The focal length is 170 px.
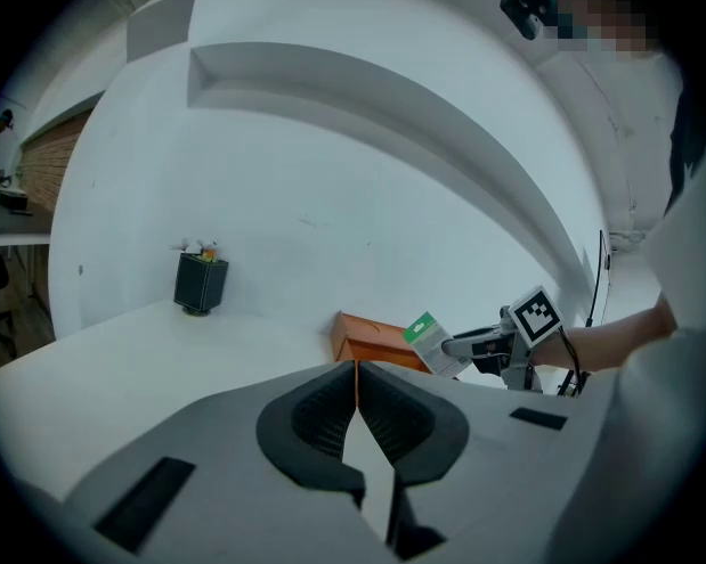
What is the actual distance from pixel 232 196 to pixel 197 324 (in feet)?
1.140

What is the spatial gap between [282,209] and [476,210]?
67.9 centimetres

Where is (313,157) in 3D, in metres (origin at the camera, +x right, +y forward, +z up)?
(-0.116, 0.424, 0.357)

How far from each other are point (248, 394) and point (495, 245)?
85.4 centimetres

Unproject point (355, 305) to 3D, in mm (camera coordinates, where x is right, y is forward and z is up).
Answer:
(7, 507, -71)

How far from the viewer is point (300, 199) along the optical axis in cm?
43.6

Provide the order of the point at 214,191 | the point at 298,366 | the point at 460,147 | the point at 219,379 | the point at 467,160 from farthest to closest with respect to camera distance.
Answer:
the point at 467,160 → the point at 460,147 → the point at 214,191 → the point at 298,366 → the point at 219,379

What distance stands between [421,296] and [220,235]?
64.0 cm

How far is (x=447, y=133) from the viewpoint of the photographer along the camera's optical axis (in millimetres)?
427

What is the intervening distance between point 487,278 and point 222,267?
0.919 meters

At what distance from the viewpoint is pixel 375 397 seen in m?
0.086

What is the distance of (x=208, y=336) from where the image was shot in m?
0.281

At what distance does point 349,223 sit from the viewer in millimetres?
470

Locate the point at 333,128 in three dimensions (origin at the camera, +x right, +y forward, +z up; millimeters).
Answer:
(-61, 418, 470)

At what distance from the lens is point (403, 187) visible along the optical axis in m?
0.483

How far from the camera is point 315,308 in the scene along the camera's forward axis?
48.5 centimetres

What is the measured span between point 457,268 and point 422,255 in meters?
0.161

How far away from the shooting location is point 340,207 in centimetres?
45.9

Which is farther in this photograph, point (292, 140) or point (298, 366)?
point (292, 140)

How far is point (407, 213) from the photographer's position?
0.497 metres

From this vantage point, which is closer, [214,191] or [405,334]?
[405,334]

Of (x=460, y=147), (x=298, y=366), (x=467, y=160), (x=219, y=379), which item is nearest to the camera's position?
(x=219, y=379)
